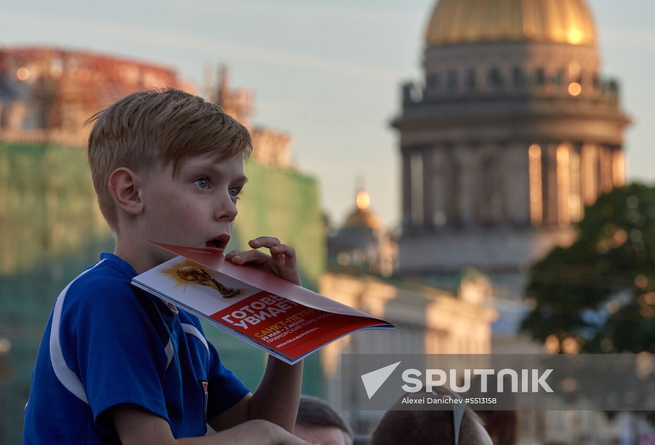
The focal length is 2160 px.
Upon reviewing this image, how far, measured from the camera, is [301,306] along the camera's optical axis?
4.86 meters

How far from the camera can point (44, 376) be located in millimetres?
4822

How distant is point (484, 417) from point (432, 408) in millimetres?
1995

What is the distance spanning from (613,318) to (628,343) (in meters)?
2.60

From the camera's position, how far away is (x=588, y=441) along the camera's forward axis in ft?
211

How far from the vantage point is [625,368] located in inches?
2371

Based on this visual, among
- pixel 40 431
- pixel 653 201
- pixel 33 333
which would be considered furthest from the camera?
pixel 653 201

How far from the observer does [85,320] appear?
4725 millimetres

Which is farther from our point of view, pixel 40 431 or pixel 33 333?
pixel 33 333

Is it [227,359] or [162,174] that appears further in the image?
[227,359]

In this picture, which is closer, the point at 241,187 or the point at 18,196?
the point at 241,187

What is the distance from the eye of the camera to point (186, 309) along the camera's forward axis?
471 centimetres

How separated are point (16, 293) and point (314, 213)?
18512 mm

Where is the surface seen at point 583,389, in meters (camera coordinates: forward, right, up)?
(56.84, 6.73, -4.40)

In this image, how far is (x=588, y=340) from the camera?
62.2 m

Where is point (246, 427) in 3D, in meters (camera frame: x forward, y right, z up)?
(4.76, -0.18, -0.45)

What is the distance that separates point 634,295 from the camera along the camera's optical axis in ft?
209

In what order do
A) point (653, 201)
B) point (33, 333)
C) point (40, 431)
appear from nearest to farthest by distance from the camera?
point (40, 431), point (33, 333), point (653, 201)

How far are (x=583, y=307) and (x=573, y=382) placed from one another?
6250 mm

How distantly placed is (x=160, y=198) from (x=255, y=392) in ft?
2.16

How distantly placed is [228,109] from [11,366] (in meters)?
17.1

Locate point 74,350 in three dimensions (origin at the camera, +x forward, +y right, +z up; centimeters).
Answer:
(478, -56, -28)

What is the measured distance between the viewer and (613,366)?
205ft
